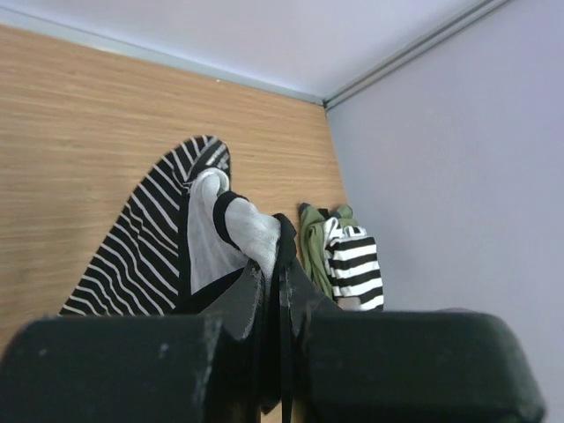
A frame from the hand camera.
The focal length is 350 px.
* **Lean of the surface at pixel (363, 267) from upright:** 86 degrees
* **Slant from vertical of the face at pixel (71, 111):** 90 degrees
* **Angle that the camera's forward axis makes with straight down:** 46 degrees
